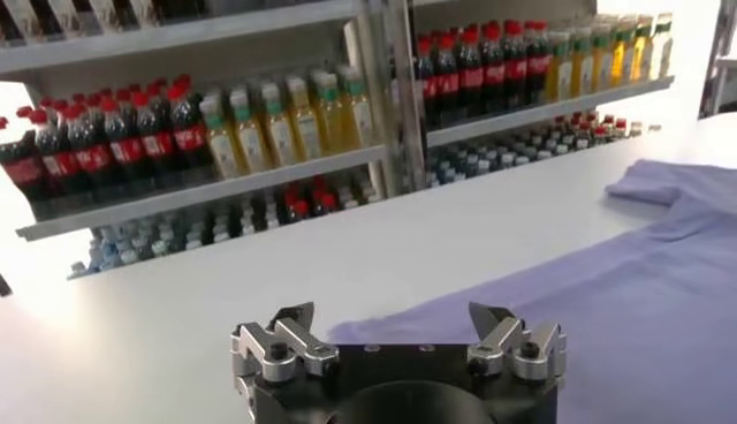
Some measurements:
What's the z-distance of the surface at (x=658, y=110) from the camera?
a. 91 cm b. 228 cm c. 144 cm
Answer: c
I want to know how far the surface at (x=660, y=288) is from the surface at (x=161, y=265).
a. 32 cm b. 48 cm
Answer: b
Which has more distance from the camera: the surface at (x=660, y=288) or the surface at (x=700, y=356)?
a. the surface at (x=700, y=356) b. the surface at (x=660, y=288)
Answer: b
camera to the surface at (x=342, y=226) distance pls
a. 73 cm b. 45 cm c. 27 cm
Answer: b
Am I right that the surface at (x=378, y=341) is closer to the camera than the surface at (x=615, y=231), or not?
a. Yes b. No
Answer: a
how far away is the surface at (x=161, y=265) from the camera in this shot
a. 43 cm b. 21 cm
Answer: a
